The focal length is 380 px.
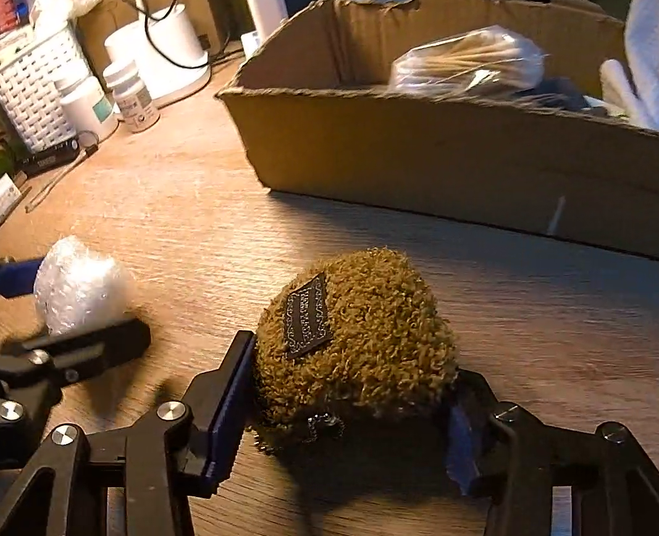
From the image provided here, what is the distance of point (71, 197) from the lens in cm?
24.8

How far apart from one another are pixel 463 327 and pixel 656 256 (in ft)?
0.333

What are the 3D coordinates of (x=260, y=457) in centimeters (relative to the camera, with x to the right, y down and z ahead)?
(-2.4, 6.7, 12.1)

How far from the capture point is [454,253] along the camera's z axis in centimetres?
15.6

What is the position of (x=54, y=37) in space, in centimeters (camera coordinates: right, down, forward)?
(-25.6, -20.4, 23.3)

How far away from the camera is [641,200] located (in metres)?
0.104

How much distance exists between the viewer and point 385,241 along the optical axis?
0.551ft

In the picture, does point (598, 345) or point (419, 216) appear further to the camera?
point (419, 216)

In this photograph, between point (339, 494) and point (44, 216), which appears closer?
point (339, 494)

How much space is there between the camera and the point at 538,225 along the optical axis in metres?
0.145

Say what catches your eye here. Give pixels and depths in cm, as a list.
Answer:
- fuzzy pouch (360, 328): 9.4 cm

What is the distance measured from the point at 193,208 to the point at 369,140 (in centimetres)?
11.8

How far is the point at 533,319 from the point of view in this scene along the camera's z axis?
131mm

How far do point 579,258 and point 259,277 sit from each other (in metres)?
0.143

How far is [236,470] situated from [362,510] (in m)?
0.046

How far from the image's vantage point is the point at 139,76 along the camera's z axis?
0.259 m

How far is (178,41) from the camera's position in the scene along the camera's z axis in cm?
29.7

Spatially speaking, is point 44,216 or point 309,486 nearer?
point 309,486
